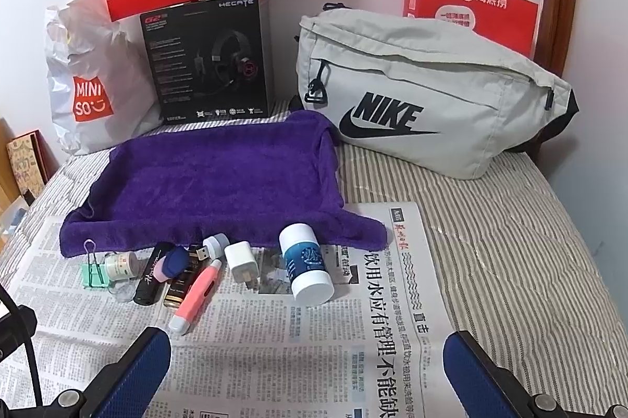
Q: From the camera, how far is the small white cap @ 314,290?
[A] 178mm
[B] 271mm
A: [B]
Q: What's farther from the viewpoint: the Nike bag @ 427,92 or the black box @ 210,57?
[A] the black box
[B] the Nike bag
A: [A]
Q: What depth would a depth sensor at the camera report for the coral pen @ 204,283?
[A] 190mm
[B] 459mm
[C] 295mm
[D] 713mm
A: [C]
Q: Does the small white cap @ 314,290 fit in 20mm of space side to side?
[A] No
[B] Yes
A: [A]
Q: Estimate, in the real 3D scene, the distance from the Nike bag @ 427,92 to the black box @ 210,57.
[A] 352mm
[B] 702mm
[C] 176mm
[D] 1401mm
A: [A]
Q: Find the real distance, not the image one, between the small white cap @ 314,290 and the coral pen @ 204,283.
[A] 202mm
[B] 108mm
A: [B]
